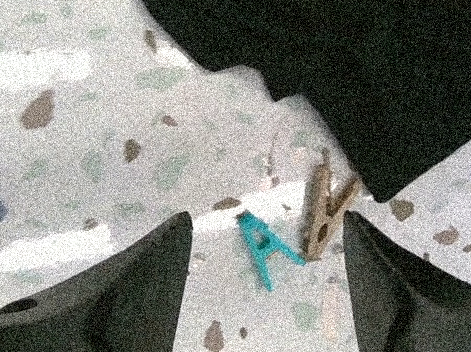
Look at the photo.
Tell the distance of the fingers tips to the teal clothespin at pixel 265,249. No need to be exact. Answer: Close to 10cm.
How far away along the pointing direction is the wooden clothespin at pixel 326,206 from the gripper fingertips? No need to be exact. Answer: About 6cm.
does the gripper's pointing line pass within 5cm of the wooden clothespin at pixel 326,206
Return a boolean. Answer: False
